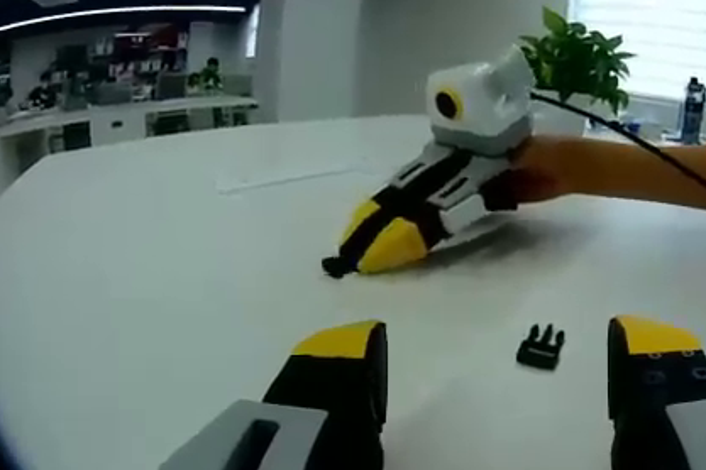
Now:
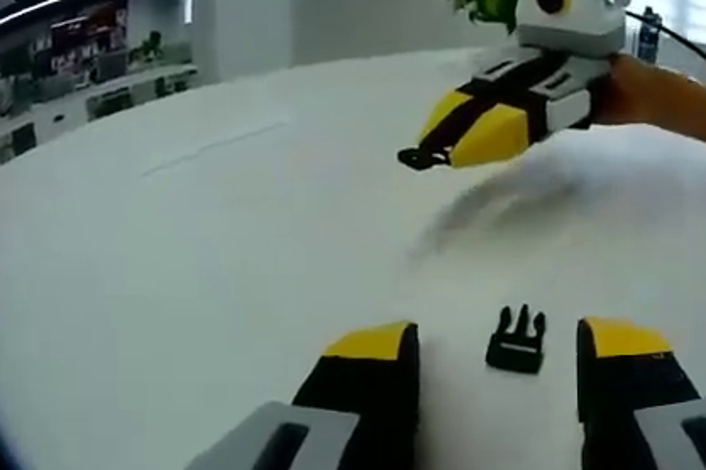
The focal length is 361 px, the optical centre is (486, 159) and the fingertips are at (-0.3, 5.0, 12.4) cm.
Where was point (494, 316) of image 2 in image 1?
[526, 331]
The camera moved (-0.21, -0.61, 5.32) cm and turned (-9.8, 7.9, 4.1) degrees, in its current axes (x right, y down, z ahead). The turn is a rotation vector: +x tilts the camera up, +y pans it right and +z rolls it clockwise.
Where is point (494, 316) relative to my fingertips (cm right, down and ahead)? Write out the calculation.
Same point in image 1: (526, 331)
Lens distortion: too large to triangulate
Depth by eye: about 14.4 cm
Right of the camera: about 0.3 cm
Down from the camera: about 6.7 cm
Offset = (right, down, depth) - fingertips = (0.3, 6.7, 14.4) - (-0.3, 5.0, 12.4) = (0.6, 1.7, 2.0) cm
If I closed now, would that point be between the fingertips? no
